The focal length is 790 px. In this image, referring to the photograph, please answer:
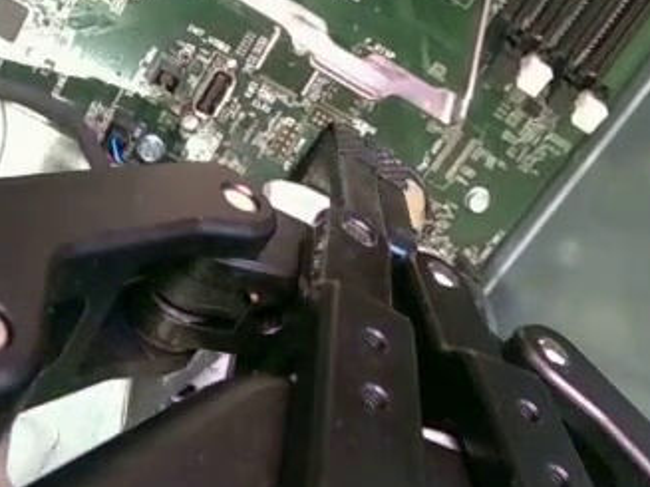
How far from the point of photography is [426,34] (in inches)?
8.86

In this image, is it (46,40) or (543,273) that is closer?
(46,40)

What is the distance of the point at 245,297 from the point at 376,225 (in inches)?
1.26

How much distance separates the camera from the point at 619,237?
0.216 metres

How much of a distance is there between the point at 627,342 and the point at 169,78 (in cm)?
13.9

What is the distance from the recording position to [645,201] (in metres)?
0.213

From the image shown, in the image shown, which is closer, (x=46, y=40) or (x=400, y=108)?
(x=46, y=40)

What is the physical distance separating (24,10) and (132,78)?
3.4 cm

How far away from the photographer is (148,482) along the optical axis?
0.231ft

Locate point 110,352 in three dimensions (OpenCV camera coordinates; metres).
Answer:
(-0.030, 0.015, 0.108)

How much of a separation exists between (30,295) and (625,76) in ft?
0.674

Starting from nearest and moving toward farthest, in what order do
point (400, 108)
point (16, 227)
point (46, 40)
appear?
point (16, 227) < point (46, 40) < point (400, 108)

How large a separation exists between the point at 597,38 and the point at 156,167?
0.540 feet

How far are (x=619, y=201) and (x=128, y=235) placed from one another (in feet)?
0.546

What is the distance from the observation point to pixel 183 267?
10.9 centimetres

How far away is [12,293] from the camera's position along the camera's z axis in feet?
0.250

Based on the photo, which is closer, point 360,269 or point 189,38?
point 360,269

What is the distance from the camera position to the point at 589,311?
0.213 meters

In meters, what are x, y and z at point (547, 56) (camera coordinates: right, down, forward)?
(0.061, -0.052, 0.218)

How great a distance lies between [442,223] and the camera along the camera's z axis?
25.3 cm

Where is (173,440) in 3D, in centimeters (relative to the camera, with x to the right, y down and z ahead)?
(-1.5, 1.9, 7.6)

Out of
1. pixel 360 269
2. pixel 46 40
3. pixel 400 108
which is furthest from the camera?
pixel 400 108

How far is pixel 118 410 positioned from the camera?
170mm
